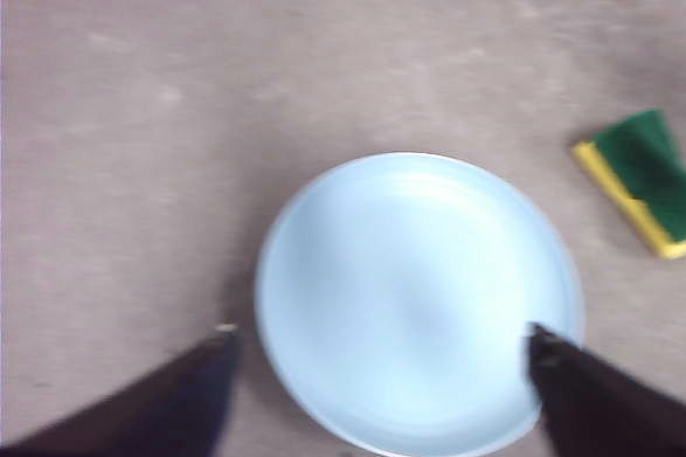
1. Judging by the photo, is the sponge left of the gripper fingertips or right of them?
Right.
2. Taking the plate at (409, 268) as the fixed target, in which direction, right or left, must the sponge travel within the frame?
Left.
